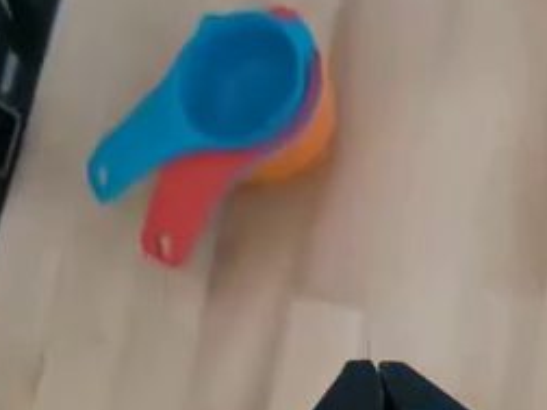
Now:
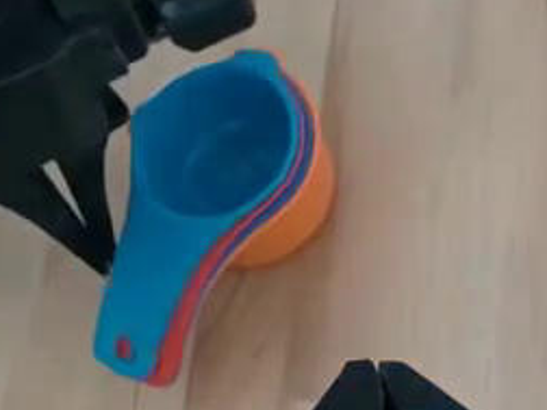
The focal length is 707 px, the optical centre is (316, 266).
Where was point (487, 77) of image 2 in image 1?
[469, 44]
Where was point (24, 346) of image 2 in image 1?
[73, 247]
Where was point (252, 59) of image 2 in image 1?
[273, 14]
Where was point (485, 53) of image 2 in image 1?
[469, 23]
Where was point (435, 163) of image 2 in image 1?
[419, 115]
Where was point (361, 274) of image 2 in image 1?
[353, 203]
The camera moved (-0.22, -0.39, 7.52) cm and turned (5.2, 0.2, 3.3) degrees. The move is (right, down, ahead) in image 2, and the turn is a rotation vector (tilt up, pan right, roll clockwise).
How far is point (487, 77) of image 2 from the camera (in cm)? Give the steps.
In image 1: (469, 44)
Lens distortion: small
Without the rotation = (469, 44) rotated by (-5.2, -0.2, -3.3) degrees = (452, 105)
Parallax in x = 452 - 487 = -35 px
Pixels from centre = 452 - 316 = 136 px
Depth = (focal length * move right - pixels from centre * move ahead) / parallax = (707 * (-0.22) - 136 * 7.52) / (-35) = (-155.54 - 1022.72) / (-35) = -1178.26 / (-35) = 33.7 cm
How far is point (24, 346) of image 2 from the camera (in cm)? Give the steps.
In image 1: (73, 247)
Lens distortion: small
Without the rotation = (73, 247) rotated by (-5.2, -0.2, -3.3) degrees = (71, 325)
Parallax in x = 71 - 24 = 47 px
Pixels from centre = 71 - 316 = -245 px
Depth = (focal length * move right - pixels from centre * move ahead) / parallax = (707 * (-0.22) - (-245) * 7.52) / 47 = (-155.54 - (-1842.4)) / 47 = 1686.86 / 47 = 35.9 cm
